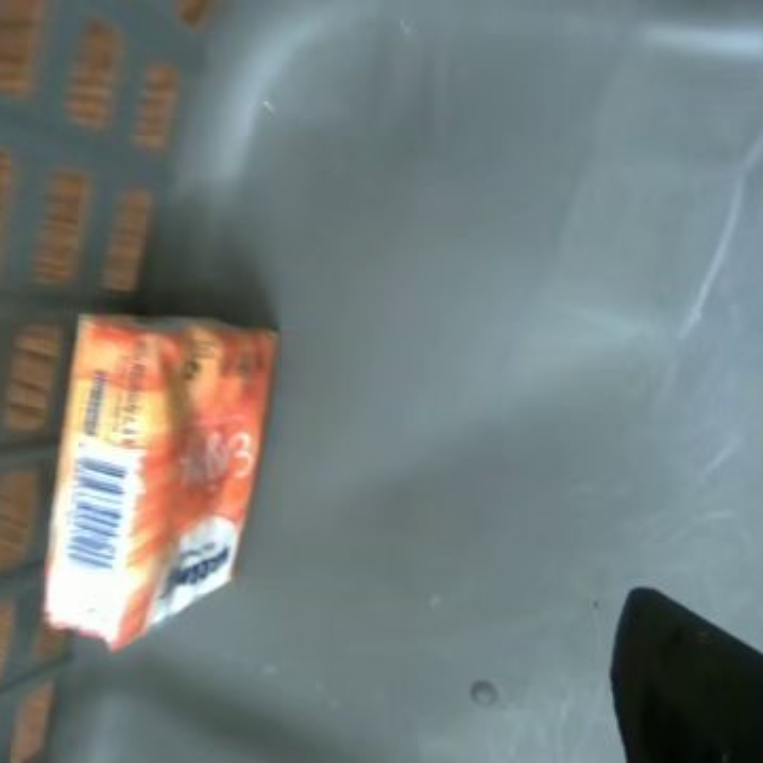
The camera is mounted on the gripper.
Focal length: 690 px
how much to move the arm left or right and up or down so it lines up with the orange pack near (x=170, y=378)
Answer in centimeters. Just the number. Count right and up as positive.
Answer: [-2.5, 0.4]
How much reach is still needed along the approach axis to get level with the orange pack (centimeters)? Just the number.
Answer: 7.2
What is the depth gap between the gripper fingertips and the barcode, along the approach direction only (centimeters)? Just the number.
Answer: 5.9
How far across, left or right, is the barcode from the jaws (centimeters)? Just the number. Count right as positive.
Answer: -4.1
